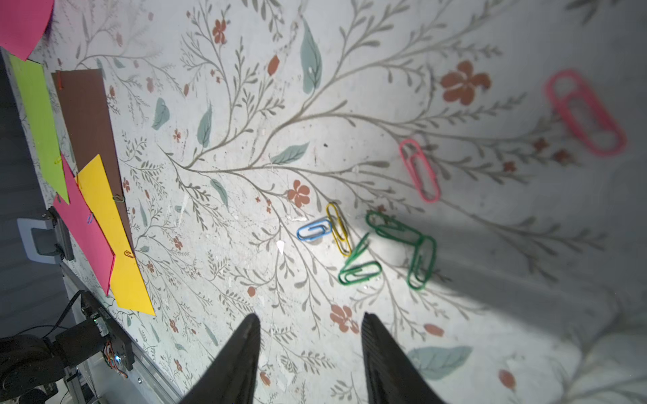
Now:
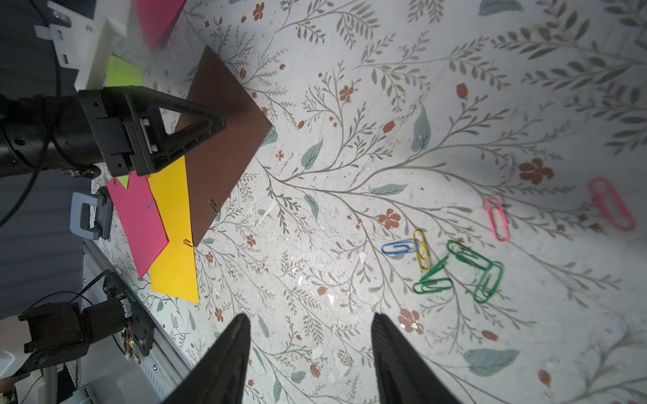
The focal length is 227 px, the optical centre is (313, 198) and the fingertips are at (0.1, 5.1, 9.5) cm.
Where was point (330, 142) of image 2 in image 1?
[218, 105]
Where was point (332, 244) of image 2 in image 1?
[248, 236]
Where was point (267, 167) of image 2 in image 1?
[169, 153]
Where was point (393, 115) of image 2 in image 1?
[274, 46]
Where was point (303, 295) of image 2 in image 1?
[236, 298]
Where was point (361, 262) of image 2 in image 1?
[281, 253]
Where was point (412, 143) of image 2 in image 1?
[303, 81]
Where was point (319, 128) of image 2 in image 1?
[204, 89]
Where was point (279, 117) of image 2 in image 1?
[164, 86]
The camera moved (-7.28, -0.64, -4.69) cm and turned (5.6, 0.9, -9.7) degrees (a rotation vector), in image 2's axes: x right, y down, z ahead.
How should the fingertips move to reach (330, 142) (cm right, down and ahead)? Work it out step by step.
Match in image 1: (218, 105)
Lens distortion: small
With the camera's turn undone = (218, 105) rotated by (-5.6, -0.9, 9.7) degrees = (232, 115)
Shift in x = 232 - 330 = -98 px
Pixels from centre = 232 - 313 = -81 px
Depth = (focal length * move right - pixels from centre * move ahead) / shift = (227 * (-7.28) - (-81) * (-4.69)) / (-98) = (-1652.56 - 379.89) / (-98) = -2032.45 / (-98) = 20.7 cm
Right of the camera ~ 1.5 cm
Down from the camera ~ -4.8 cm
From the fingertips = (right, down, depth) - fingertips = (1.5, -4.8, 20.7) - (0.1, 5.1, 9.5) = (1.4, -9.9, 11.2) cm
Between the fingers? no
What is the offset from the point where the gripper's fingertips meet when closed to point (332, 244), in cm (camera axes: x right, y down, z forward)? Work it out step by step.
Match in image 1: (248, 236)
Lens distortion: small
With the camera's turn undone = (248, 236) rotated by (-5.6, -0.9, 9.7) degrees = (235, 247)
Shift in x = 235 - 332 = -97 px
Pixels from centre = 235 - 313 = -78 px
Depth = (focal length * move right - pixels from centre * move ahead) / shift = (227 * (-7.28) - (-78) * (-4.69)) / (-97) = (-1652.56 - 365.82) / (-97) = -2018.38 / (-97) = 20.8 cm
Right of the camera ~ 1.7 cm
Down from the camera ~ 3.9 cm
From the fingertips = (right, down, depth) - fingertips = (1.7, 3.9, 20.8) - (0.1, 5.1, 9.5) = (1.6, -1.2, 11.3) cm
Between the fingers? no
